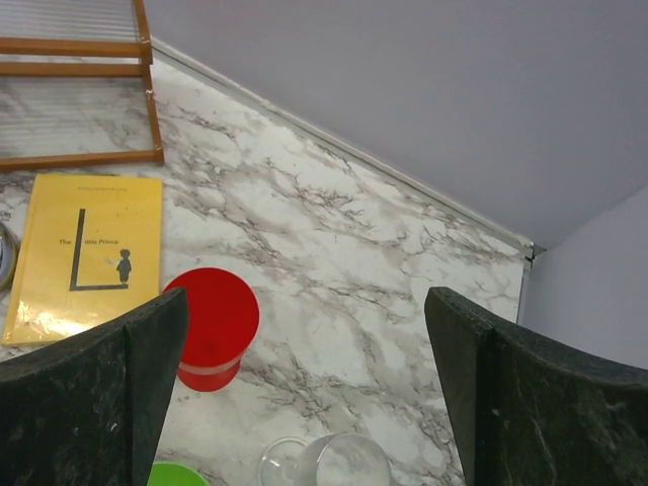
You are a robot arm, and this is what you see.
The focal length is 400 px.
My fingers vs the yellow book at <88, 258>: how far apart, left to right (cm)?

26.8 left

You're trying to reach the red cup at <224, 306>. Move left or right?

left

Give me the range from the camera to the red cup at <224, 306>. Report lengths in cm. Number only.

32.8

